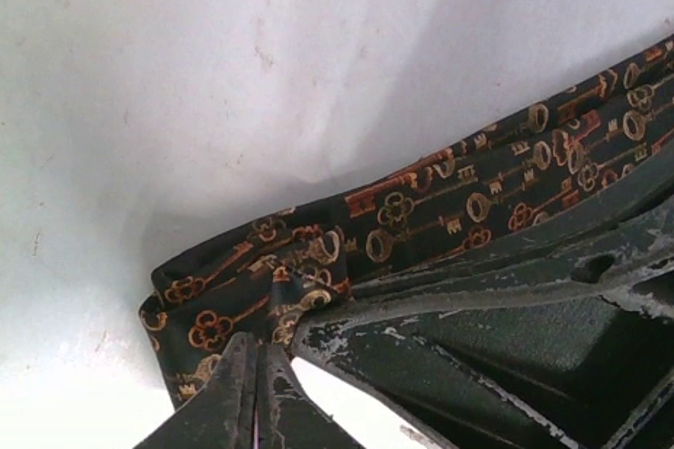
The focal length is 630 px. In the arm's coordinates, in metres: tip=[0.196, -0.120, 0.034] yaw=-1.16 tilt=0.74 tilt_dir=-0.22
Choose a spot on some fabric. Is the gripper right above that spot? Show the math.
Fabric: at (494, 186)
Where the gripper would land: (205, 317)
Offset right in the picture ≈ 0.094 m
Offset up in the picture ≈ 0.032 m
Picture right, in the arm's axes = (cos(yaw), sin(yaw)) = (cos(-1.16), sin(-1.16)) = (0.399, -0.917)
Picture up, in the arm's axes = (-sin(yaw), cos(yaw)) = (0.917, 0.399)
Move = offset right × picture right + offset up × picture up = 0.094 × (0.399, -0.917) + 0.032 × (0.917, 0.399) = (0.067, -0.073) m
Target = tip + move = (0.196, -0.120) + (0.067, -0.073) = (0.263, -0.193) m
Length of the move = √(0.067² + (-0.073)²) = 0.099 m
Lined up (within 0.02 m)? 0.099 ≥ 0.02, so no
